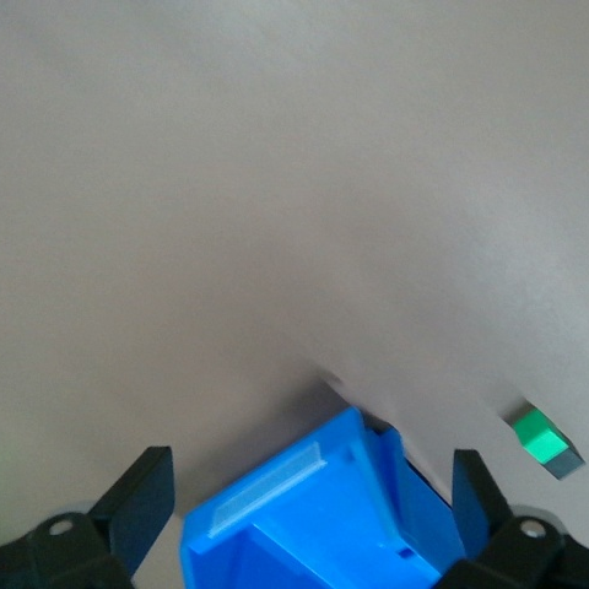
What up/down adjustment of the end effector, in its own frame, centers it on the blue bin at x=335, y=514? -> down 8.5 in
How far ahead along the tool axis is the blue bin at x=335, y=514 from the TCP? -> 14.1 in
